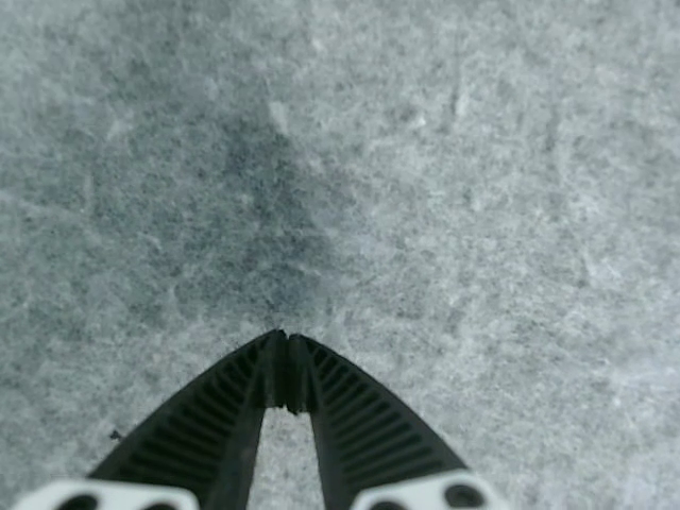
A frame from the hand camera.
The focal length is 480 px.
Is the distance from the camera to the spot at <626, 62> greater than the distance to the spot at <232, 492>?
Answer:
Yes.
